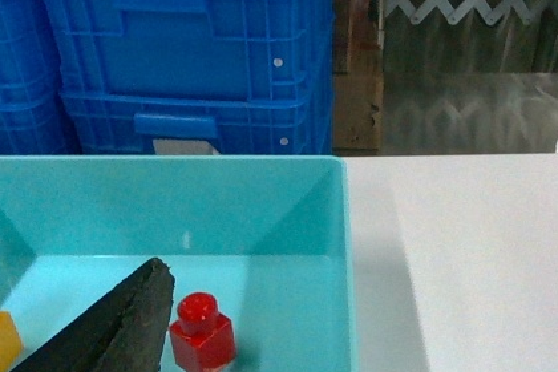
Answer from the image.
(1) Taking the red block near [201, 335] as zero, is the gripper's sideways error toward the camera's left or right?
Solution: Right
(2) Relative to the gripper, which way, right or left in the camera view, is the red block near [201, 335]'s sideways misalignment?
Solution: Left
